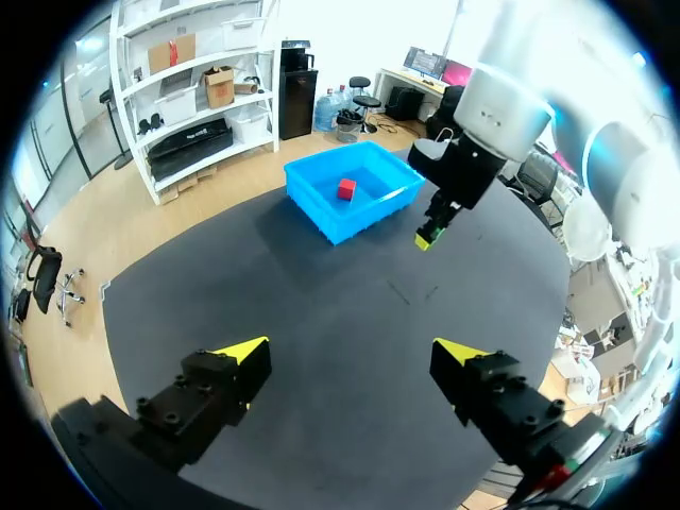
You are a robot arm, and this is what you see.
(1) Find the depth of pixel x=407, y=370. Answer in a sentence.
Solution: The distance from the camera to pixel x=407, y=370 comes out to 28 cm.
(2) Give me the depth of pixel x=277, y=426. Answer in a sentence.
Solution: The estimated depth of pixel x=277, y=426 from the camera is 21 cm.
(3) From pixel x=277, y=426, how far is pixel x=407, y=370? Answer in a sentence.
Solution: The estimated distance from pixel x=407, y=370 to pixel x=277, y=426 is 19 cm.
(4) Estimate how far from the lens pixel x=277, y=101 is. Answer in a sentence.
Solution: From where the picture was taken, pixel x=277, y=101 is about 134 cm away.
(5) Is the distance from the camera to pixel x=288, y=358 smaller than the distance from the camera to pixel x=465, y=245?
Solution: Yes
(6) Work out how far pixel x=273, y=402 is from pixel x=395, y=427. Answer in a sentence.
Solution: From pixel x=273, y=402 to pixel x=395, y=427 it is 16 cm.
